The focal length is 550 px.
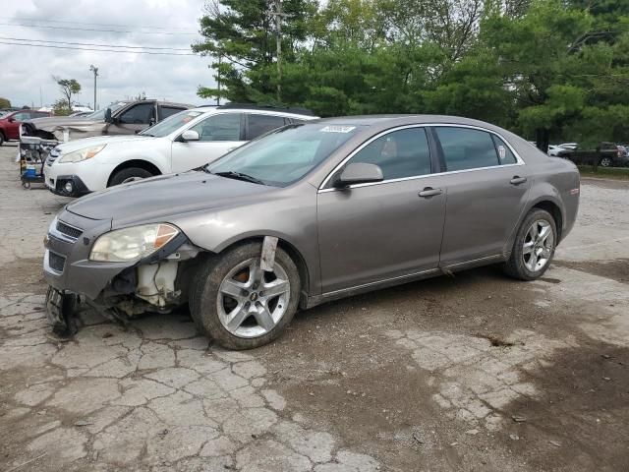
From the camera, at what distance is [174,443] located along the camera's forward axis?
2674 mm

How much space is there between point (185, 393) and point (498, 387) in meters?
1.86

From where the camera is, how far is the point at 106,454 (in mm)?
2578

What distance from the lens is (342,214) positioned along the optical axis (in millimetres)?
4023

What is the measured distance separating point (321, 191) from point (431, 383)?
1521 mm

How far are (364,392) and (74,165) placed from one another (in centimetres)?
629

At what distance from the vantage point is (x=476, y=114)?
25.1 m

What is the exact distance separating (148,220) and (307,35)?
114 feet

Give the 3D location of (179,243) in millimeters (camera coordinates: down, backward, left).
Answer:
(46, -3463, 844)

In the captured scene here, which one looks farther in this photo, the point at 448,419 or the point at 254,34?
the point at 254,34

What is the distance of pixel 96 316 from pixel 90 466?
6.27 feet

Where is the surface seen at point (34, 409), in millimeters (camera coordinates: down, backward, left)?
(923, -2949, 1487)

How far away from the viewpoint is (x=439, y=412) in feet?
10.0

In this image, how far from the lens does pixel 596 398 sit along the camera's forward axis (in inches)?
129

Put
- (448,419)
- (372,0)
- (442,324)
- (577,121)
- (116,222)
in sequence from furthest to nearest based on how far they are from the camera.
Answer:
(372,0) > (577,121) > (442,324) > (116,222) > (448,419)

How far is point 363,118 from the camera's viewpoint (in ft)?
15.6

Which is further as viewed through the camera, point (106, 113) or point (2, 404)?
point (106, 113)

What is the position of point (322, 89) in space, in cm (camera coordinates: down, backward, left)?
(-661, -2511, -38)

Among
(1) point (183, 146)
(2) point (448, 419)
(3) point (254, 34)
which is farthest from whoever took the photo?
(3) point (254, 34)

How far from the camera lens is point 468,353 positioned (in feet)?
12.5

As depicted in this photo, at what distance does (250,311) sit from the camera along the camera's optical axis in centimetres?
373

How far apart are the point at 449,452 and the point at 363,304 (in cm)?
210
